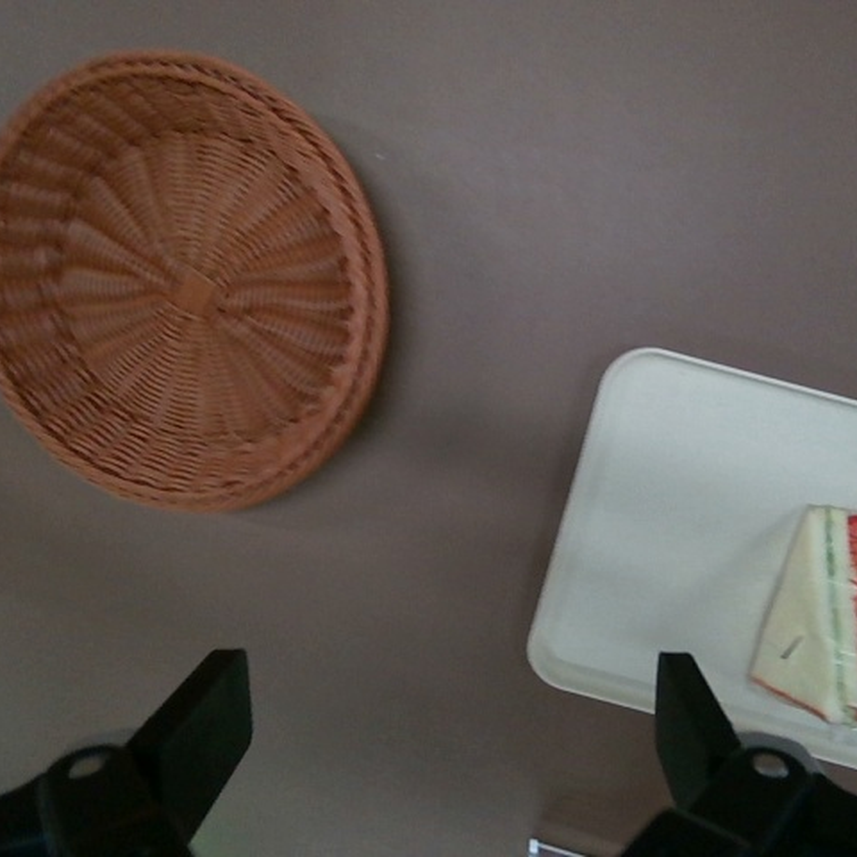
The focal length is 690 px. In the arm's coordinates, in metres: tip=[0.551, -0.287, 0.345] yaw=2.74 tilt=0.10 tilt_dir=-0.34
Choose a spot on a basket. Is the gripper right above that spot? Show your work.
Basket: pixel (174, 268)
Where the gripper would land: (536, 429)
Gap right in the image ~ -0.254 m
Gap up in the image ~ 0.116 m
Image right, in the arm's axes = (cos(yaw), sin(yaw)) = (cos(2.74), sin(2.74)) = (-0.920, 0.391)
Image up, in the arm's axes = (-sin(yaw), cos(yaw)) = (-0.391, -0.920)
Move = gap right * image right + gap up * image up = -0.254 * (-0.920, 0.391) + 0.116 * (-0.391, -0.920) = (0.188, -0.206) m
Goal = tip + move = (0.551, -0.287) + (0.188, -0.206) = (0.739, -0.493) m
Length of the move = sqrt(0.188**2 + (-0.206)**2) = 0.279 m
Lined up (within 0.02 m)? 0.279 >= 0.02, so no
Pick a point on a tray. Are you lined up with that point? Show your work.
Tray: pixel (706, 456)
Where the gripper would land: (536, 429)
Gap right in the image ~ 0.119 m
Gap up in the image ~ -0.018 m
Image right, in the arm's axes = (cos(yaw), sin(yaw)) = (cos(2.74), sin(2.74)) = (-0.920, 0.391)
Image up, in the arm's axes = (-sin(yaw), cos(yaw)) = (-0.391, -0.920)
Move = gap right * image right + gap up * image up = 0.119 * (-0.920, 0.391) + (-0.018) * (-0.391, -0.920) = (-0.102, 0.063) m
Goal = tip + move = (0.551, -0.287) + (-0.102, 0.063) = (0.449, -0.224) m
Length of the move = sqrt((-0.102)**2 + 0.063**2) = 0.120 m
Lined up (within 0.02 m)? 0.120 >= 0.02, so no
